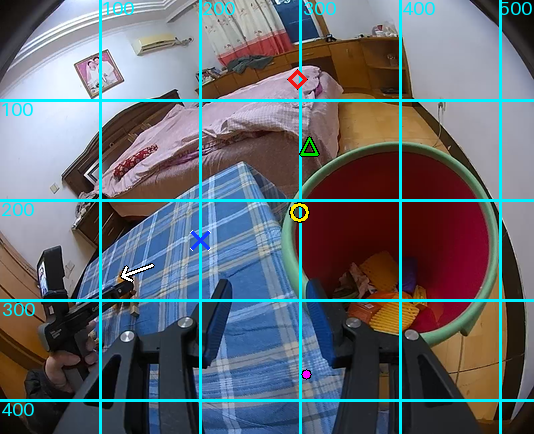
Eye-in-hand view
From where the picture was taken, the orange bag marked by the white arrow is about twenty-seven centimetres away.
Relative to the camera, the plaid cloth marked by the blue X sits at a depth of twenty-nine centimetres.
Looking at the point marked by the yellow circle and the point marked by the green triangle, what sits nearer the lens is the point marked by the yellow circle.
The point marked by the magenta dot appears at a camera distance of thirteen centimetres.
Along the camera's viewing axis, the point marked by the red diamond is one hundred ten centimetres out.
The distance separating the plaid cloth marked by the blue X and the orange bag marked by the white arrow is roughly fifteen centimetres.
